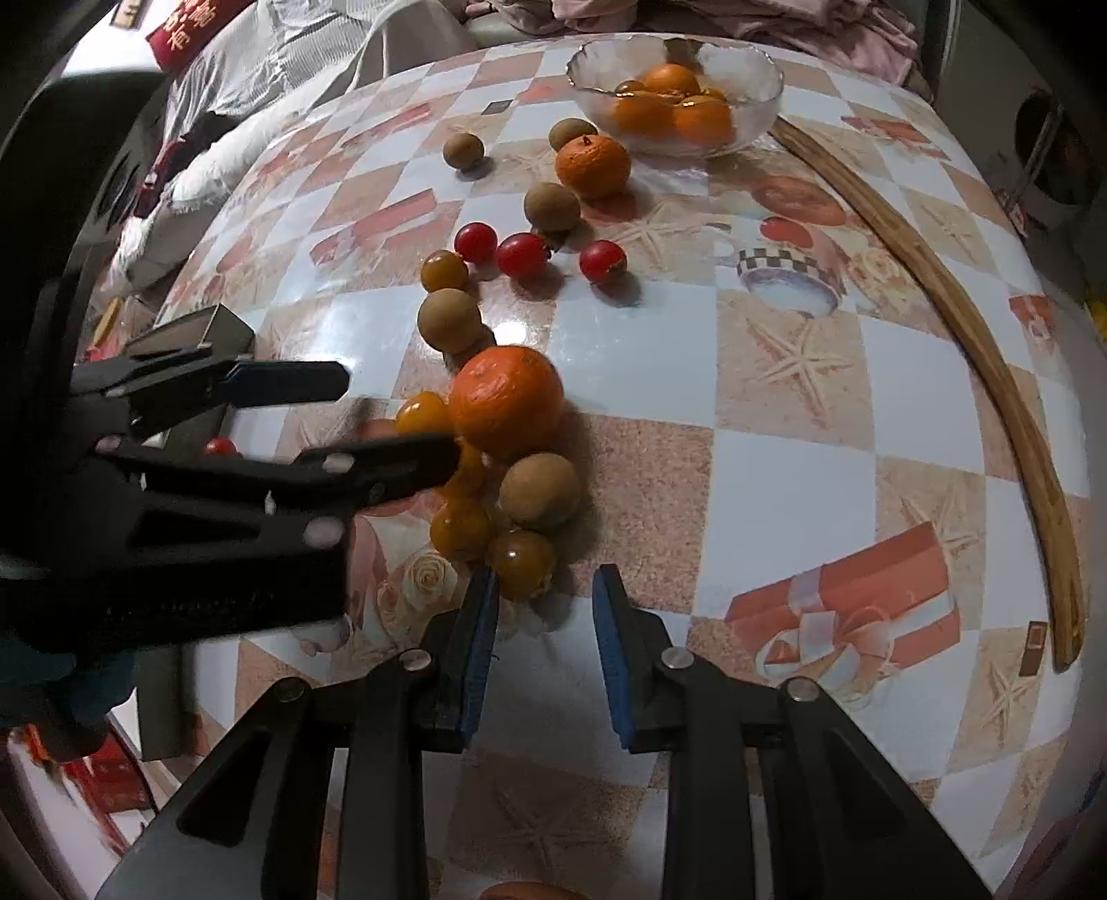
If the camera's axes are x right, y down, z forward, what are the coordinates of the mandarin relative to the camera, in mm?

(-11, -20, 122)

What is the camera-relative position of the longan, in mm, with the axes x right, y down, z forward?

(-1, 5, 122)

